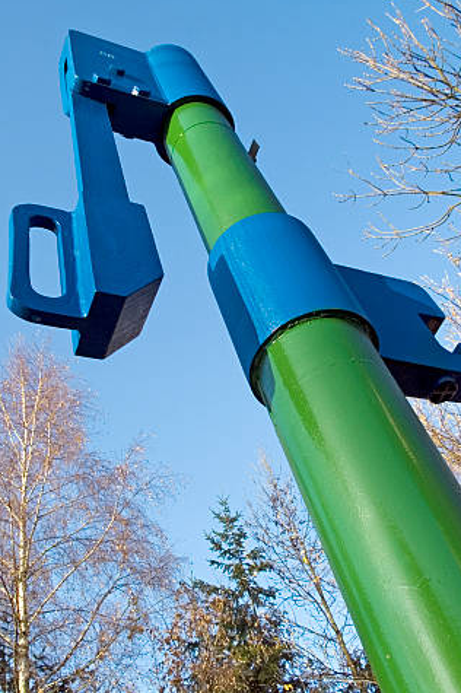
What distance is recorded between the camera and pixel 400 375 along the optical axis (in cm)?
167

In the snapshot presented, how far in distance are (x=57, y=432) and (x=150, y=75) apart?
7640mm

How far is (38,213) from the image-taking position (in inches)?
67.2

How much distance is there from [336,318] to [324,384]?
19cm

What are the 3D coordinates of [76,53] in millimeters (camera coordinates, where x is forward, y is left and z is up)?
(2163, 535, 1021)

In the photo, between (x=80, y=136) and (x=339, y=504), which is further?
(x=80, y=136)

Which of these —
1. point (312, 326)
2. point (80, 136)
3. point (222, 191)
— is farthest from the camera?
point (80, 136)

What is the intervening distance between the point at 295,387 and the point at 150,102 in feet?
4.17

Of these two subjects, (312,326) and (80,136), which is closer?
(312,326)

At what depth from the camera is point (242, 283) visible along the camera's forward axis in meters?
1.38

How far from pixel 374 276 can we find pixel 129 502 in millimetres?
7689

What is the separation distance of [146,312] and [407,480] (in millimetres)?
819

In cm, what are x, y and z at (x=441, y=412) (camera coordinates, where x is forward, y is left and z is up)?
(869, -293, -91)

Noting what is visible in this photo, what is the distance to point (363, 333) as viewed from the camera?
135 cm

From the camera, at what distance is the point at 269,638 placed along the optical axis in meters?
13.4

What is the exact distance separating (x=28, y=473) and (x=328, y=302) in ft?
26.4

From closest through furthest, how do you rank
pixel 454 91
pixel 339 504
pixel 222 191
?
pixel 339 504 → pixel 222 191 → pixel 454 91

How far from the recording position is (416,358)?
65.0 inches

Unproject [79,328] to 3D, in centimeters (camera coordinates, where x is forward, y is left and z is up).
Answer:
(151, 36, 4)

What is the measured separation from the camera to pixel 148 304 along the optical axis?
1578 millimetres

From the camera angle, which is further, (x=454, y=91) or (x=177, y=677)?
(x=177, y=677)

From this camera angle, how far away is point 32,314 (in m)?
1.43

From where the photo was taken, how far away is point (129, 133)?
2122 millimetres
